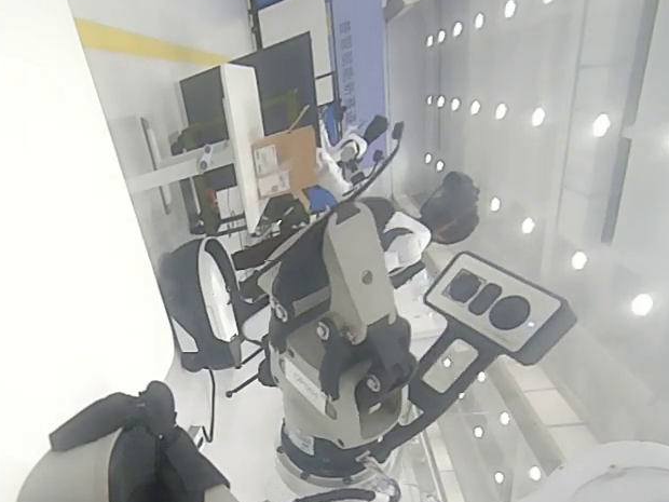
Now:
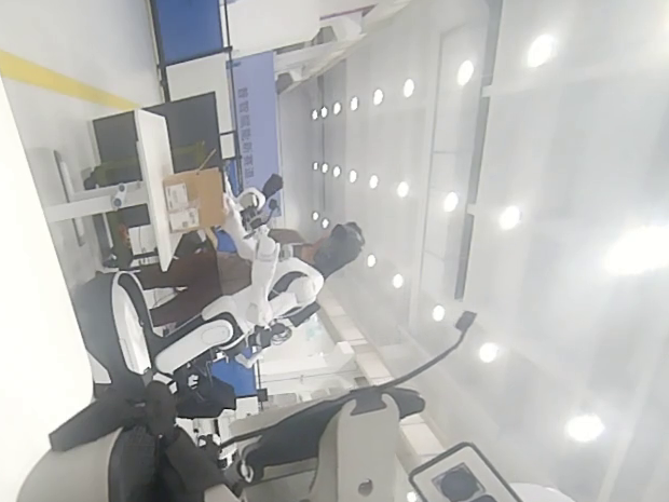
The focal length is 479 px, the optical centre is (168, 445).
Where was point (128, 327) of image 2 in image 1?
[215, 294]
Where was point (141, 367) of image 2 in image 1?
[228, 334]
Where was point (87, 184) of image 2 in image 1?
[175, 148]
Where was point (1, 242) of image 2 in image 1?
[87, 214]
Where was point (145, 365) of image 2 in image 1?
[231, 332]
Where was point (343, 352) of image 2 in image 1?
hidden
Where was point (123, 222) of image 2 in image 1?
[210, 186]
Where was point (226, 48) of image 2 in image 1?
out of view
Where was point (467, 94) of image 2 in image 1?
out of view
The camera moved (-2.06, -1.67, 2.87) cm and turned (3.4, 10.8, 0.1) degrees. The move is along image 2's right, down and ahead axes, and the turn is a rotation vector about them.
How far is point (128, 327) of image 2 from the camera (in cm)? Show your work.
Same point in image 1: (215, 294)
Lens distortion: small
Corrected for the turn = (215, 294) rotated by (-3.4, -10.8, -0.1) degrees = (124, 325)
Disparity in x = 124 − 128 = -4 px, too small to triangulate
Depth ≈ 237.1 cm
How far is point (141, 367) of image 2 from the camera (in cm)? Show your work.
Same point in image 1: (228, 334)
Lens distortion: small
Corrected for the turn = (228, 334) rotated by (-3.4, -10.8, -0.1) degrees = (137, 364)
Disparity in x = 137 − 141 = -4 px, too small to triangulate
Depth ≈ 244.7 cm
